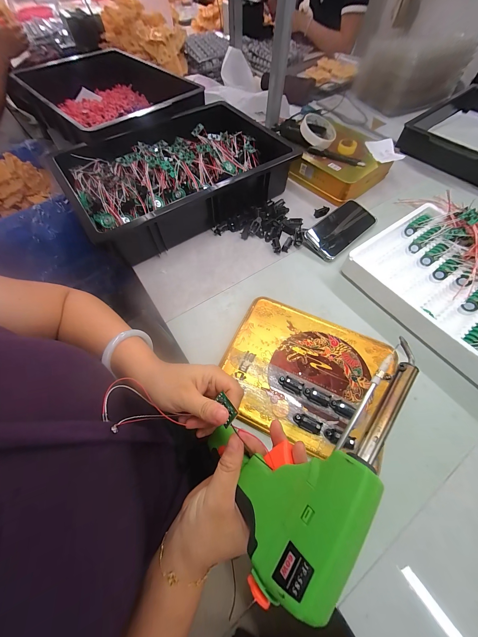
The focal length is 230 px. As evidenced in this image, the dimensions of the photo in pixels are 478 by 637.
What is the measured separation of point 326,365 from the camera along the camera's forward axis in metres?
0.335

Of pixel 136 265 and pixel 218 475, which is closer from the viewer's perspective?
pixel 218 475

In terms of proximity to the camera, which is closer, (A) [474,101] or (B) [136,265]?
(B) [136,265]

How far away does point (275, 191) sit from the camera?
536mm

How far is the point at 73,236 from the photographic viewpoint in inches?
27.61

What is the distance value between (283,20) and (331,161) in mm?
309

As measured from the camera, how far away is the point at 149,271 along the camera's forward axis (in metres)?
0.439

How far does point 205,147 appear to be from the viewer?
0.496m

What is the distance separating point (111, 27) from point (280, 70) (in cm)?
80.9

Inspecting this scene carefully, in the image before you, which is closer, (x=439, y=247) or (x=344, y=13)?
(x=439, y=247)

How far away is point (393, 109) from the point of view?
0.701 m

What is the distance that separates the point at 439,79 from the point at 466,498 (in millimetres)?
1060

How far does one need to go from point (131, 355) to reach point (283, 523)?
0.665 feet

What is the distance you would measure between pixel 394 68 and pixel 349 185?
490mm

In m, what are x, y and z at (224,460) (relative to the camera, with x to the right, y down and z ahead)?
(-0.012, 0.115, 0.183)

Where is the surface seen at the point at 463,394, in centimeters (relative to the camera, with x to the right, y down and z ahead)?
(32.8, 11.2, 33.1)

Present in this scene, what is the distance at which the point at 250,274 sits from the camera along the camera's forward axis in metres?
0.436

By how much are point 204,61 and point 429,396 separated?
3.895 ft

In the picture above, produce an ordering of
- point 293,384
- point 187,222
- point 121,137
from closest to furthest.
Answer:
point 293,384, point 187,222, point 121,137

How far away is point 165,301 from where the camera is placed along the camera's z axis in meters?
0.406

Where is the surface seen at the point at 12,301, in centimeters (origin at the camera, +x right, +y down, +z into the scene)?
(-22.6, -1.7, 22.7)

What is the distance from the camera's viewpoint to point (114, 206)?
456mm

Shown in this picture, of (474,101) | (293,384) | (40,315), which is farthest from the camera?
(474,101)
